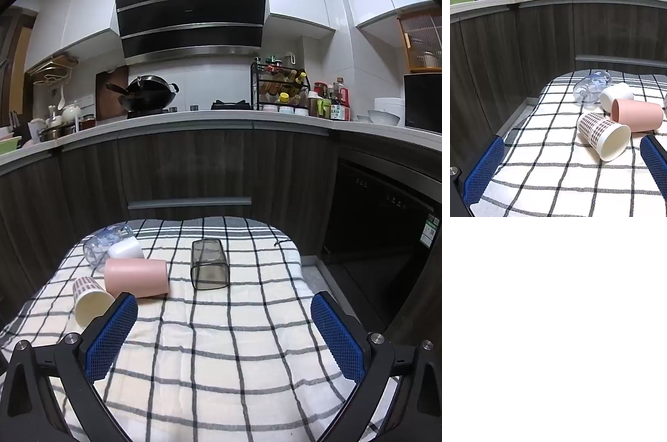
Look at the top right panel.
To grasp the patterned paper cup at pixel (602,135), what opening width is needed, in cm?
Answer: 6.0
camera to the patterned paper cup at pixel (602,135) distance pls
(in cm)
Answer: 25.5
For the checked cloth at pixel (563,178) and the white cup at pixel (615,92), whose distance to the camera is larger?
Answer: white cup
